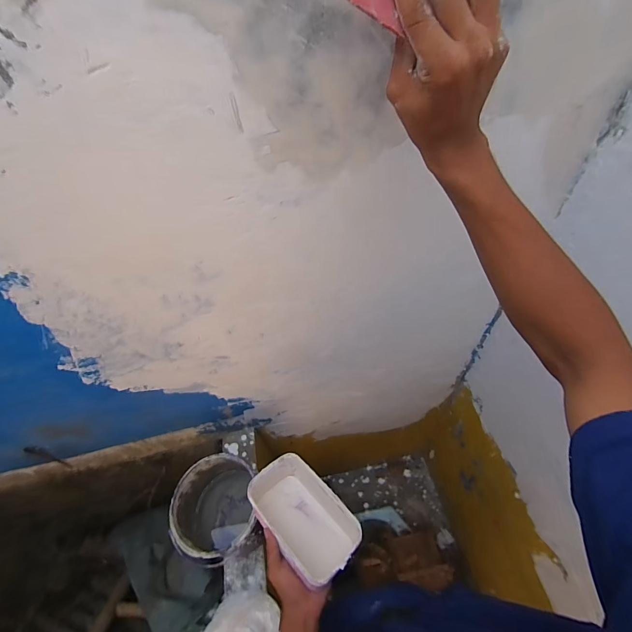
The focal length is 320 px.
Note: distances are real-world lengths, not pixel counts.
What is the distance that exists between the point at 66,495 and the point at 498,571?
1570mm

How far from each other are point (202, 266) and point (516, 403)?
758 mm

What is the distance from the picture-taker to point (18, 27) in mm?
255

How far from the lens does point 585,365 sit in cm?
27.6

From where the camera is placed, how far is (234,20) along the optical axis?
27.6 centimetres

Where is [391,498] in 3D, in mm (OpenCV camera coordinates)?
(335, 814, 1449)

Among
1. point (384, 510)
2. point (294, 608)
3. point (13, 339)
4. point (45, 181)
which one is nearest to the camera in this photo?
point (45, 181)

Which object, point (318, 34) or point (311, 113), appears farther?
point (311, 113)

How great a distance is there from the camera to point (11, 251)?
1.307ft

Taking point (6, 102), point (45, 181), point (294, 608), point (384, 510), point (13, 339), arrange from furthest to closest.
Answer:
1. point (384, 510)
2. point (13, 339)
3. point (294, 608)
4. point (45, 181)
5. point (6, 102)

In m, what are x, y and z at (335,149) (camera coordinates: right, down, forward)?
(0.023, -0.195, 0.380)

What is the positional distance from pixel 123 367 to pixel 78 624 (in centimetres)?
125.4

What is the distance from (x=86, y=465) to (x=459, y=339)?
3.529ft

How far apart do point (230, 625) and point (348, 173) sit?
0.852 m

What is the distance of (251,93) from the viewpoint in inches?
12.58

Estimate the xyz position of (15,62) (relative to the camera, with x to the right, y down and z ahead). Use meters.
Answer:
(-0.251, -0.212, 0.271)

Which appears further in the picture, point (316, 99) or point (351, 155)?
point (351, 155)

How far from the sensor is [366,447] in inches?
61.52

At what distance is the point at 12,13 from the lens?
0.249 metres

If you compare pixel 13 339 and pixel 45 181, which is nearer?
pixel 45 181

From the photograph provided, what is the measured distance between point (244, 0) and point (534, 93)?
12.88 inches

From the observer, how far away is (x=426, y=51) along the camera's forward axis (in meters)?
0.229

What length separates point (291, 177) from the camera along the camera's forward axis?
394 millimetres
